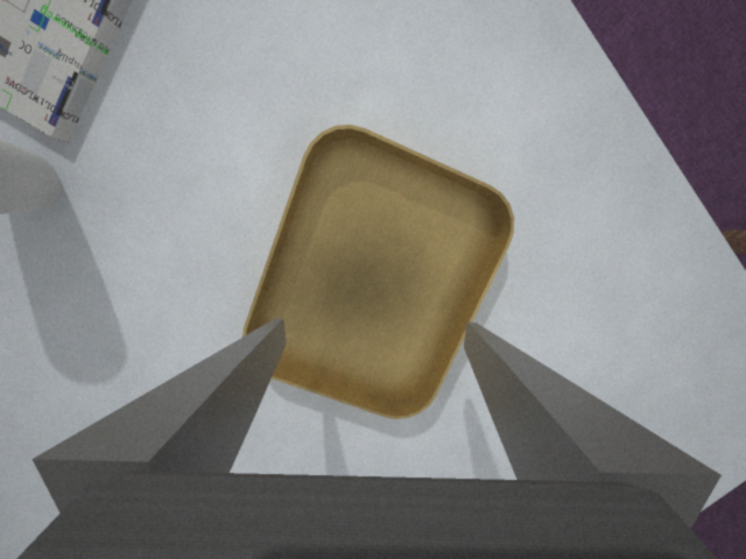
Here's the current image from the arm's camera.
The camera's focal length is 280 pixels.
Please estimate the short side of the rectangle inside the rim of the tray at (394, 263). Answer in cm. 14.0
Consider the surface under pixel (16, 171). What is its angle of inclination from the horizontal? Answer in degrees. 82
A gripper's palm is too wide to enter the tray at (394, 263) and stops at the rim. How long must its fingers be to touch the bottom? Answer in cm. 2.0
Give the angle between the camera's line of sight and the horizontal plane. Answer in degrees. 79
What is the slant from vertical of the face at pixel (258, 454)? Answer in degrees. 90
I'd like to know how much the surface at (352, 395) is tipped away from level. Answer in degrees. 89
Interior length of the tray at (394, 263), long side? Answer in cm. 17.2
